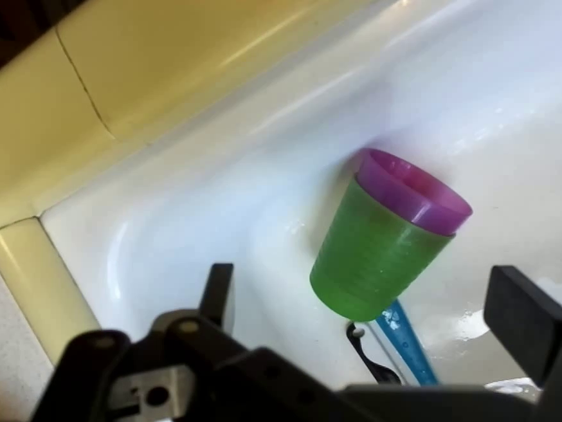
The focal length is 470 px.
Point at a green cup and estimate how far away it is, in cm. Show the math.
Position in the image: (377, 253)
Endpoints: (327, 234), (410, 283)
Size in pixels = √((410 - 327)² + (283 - 234)²) = 96 px
Physical size ≈ 6.1 cm
Distance = focal length × physical size / size in pixels = 470 × 6.1 / 96 = 29.9 cm
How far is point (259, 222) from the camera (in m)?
0.367
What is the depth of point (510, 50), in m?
0.303
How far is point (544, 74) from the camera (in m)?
0.308
